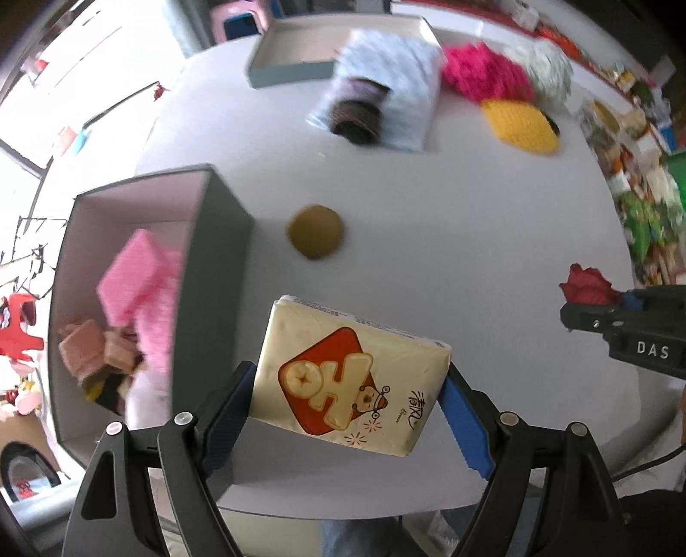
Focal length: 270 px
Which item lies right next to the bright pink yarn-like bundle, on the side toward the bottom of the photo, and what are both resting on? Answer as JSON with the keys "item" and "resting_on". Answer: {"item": "yellow bundle", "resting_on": "white table"}
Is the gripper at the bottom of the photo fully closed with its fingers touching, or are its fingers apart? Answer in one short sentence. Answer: Its fingers are apart, with a pack held between them.
dist the cream tissue pack at (350, 378) to the grey box at (219, 240), in metres? Answer: Around 0.145 meters.
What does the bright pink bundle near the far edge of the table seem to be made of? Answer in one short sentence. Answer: It seems to be made of soft yarn or fabric.
Which has more distance from the camera: the cream tissue pack at (350, 378) or the grey box at (219, 240)? Answer: The grey box.
